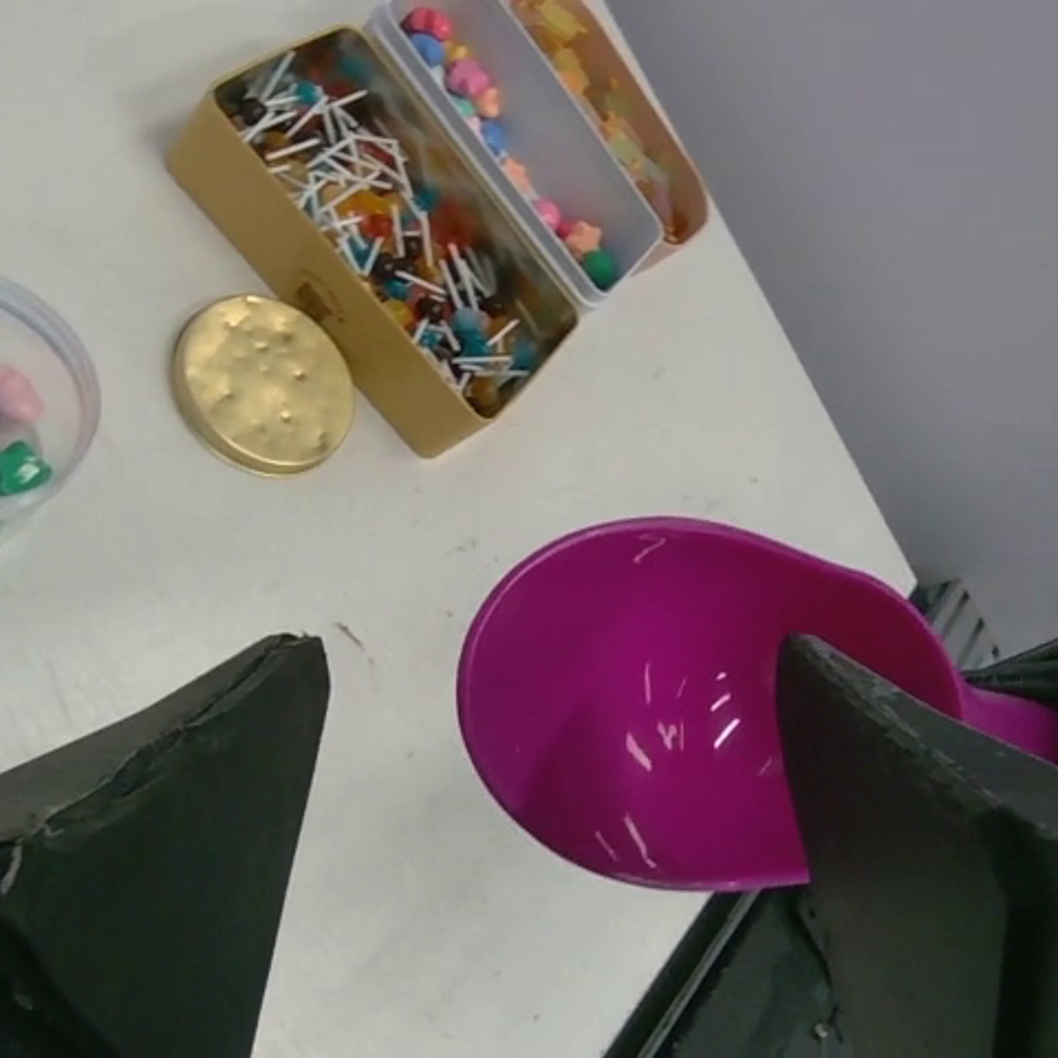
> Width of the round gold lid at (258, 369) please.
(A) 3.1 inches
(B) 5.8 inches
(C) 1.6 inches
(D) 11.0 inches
A
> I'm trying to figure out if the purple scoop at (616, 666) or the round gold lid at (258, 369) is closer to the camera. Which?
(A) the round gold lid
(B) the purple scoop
B
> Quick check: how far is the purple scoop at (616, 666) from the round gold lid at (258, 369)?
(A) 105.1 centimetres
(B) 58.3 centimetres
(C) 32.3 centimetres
C
